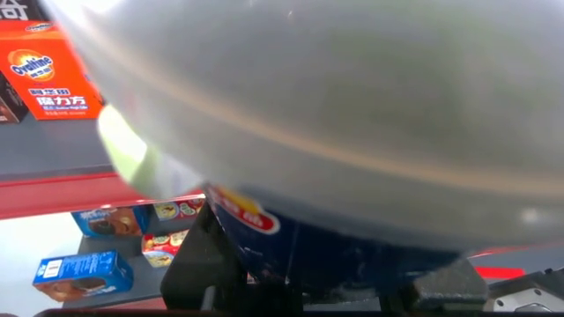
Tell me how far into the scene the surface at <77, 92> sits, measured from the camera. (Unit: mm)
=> 308
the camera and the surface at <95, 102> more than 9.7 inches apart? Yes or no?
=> Yes
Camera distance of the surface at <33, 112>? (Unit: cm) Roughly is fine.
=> 32
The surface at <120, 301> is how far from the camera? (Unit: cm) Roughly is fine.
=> 57
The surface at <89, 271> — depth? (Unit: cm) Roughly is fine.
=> 52
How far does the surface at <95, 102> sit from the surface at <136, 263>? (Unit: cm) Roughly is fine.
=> 42
